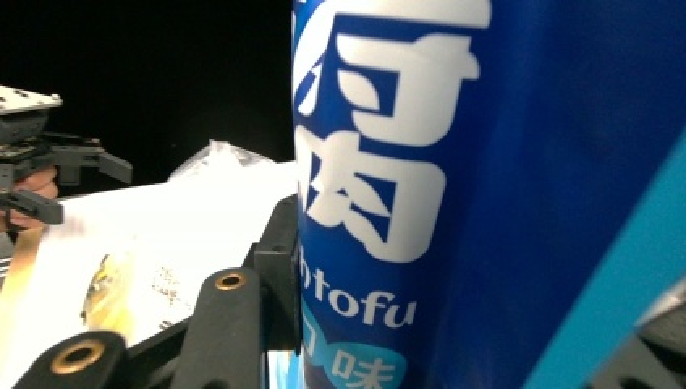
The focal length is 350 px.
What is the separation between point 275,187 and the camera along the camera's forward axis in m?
0.47

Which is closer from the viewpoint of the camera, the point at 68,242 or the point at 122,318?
the point at 122,318

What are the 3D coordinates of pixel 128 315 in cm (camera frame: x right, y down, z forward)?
(-17.1, 9.7, 28.0)

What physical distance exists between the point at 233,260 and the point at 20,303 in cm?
20.9

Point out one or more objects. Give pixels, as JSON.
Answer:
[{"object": "blue pouch", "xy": [486, 195]}]

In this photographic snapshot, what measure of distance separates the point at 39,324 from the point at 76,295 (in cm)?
3.7

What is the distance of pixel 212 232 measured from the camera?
1.459 ft

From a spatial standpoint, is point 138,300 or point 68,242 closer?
point 138,300

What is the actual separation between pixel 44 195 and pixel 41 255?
0.07m

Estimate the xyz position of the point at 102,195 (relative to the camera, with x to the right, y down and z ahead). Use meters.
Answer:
(-0.337, 0.002, 0.491)

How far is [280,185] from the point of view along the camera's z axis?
471mm

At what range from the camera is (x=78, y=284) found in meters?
0.38

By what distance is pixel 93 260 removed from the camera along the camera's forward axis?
40.4 cm

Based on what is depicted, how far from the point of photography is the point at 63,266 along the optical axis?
0.39 metres

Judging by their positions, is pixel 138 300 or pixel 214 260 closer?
pixel 138 300

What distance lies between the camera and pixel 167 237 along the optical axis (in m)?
0.42

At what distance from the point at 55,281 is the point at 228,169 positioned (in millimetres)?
217

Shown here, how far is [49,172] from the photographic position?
1.266 ft
